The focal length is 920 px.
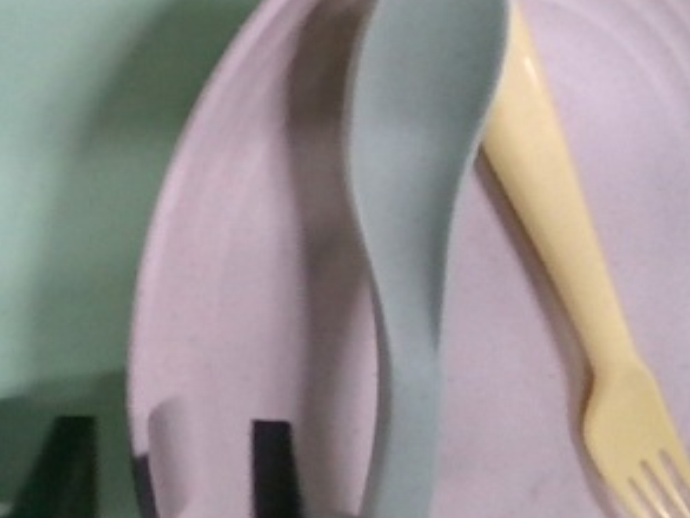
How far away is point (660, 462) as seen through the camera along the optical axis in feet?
0.784

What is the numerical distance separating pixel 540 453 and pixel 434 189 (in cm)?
8.5

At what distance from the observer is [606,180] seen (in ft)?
0.737

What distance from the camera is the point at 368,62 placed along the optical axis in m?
0.162

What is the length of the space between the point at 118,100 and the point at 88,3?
1.8 centimetres

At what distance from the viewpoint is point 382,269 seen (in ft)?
0.565

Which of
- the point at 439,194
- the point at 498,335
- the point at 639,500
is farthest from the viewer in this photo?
the point at 639,500

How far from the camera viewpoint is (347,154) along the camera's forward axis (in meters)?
0.165

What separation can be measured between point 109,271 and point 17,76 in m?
0.040

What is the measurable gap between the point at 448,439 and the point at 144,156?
9.5cm

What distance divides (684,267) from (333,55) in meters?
0.116

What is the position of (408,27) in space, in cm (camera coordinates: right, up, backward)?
(1.1, 4.2, -16.5)

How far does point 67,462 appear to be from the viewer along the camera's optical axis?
0.471ft

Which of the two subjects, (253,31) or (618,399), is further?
(618,399)

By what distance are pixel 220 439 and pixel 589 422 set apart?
0.098 metres

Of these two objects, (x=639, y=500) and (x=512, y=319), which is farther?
(x=639, y=500)

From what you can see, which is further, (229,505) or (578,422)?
(578,422)

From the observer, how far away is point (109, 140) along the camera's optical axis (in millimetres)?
164

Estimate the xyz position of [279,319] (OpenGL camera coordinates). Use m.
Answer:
(-0.013, -0.011, -0.180)

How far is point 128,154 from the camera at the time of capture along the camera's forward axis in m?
0.166

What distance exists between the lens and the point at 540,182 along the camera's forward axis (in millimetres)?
203

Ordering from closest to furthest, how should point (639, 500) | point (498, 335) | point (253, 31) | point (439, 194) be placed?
point (253, 31) < point (439, 194) < point (498, 335) < point (639, 500)

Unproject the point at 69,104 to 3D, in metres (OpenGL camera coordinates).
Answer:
(-0.050, 0.028, -0.158)
